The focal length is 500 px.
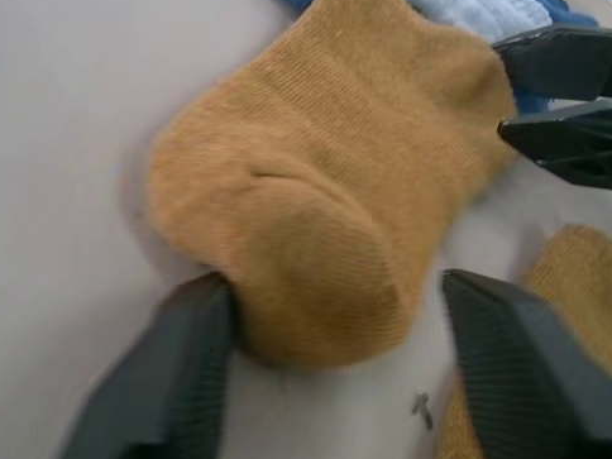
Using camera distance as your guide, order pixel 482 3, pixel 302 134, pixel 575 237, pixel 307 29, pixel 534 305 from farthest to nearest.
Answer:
1. pixel 482 3
2. pixel 575 237
3. pixel 307 29
4. pixel 302 134
5. pixel 534 305

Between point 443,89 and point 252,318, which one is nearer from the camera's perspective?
point 252,318

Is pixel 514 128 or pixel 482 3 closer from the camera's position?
pixel 514 128

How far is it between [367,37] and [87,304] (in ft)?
0.443

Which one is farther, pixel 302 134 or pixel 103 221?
pixel 302 134

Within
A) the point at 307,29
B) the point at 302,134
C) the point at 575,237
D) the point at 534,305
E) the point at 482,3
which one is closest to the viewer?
the point at 534,305

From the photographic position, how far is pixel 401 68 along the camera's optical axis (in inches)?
7.22

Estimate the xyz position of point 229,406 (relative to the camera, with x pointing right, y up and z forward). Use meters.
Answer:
(-0.014, -0.033, 0.091)

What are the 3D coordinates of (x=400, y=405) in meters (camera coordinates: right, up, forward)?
(0.022, -0.040, 0.113)

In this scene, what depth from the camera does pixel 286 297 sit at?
0.094 m

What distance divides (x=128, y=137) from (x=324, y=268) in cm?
5.2

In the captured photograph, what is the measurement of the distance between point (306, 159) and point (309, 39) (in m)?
0.058

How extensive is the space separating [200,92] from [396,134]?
6.5cm

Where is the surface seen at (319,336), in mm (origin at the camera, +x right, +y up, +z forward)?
(3, -22, 100)

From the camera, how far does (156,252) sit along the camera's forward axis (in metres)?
0.097

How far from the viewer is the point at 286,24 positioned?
0.169 meters

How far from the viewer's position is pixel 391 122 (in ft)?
0.533

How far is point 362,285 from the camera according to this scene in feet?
0.325

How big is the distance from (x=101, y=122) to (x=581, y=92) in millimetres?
186

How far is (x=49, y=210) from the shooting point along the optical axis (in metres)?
0.093

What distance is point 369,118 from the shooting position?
0.157 metres

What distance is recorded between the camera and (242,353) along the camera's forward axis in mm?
97
